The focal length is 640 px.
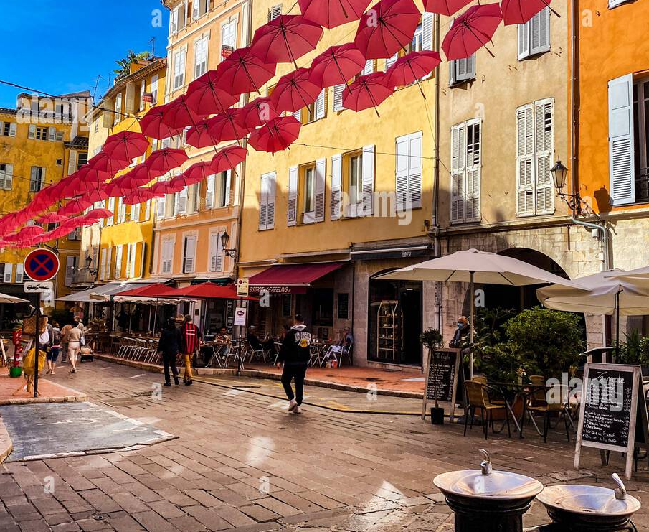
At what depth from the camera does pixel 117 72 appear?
44.2 m

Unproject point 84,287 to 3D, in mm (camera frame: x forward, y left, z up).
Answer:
(47264, 17089, -1488)

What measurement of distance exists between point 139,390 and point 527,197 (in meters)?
10.0

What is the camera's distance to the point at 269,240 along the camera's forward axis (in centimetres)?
2514

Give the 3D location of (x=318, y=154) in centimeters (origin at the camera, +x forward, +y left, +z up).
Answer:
(2240, 19, 394)

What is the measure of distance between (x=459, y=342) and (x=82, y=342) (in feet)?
64.0

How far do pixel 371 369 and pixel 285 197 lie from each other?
8.25m

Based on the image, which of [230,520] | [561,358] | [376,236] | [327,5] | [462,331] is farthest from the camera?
[376,236]

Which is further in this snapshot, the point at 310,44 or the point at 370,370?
the point at 370,370

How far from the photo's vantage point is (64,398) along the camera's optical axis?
13059 mm

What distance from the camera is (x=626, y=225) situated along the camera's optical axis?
12568 millimetres

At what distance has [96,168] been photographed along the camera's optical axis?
12.2 m

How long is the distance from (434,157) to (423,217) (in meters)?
1.72

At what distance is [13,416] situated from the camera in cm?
1108

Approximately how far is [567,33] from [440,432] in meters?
9.92

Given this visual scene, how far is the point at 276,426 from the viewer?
9722 mm

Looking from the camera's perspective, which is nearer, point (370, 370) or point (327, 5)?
point (327, 5)

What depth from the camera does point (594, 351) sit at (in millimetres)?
7954

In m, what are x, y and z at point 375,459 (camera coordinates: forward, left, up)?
(7.32, -0.59, -2.18)

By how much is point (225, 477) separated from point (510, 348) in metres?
4.82

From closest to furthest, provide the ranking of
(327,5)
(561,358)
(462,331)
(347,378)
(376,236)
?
(327,5)
(561,358)
(462,331)
(347,378)
(376,236)

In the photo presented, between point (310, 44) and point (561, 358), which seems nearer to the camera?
point (310, 44)

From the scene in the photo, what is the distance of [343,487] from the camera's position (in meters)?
6.03
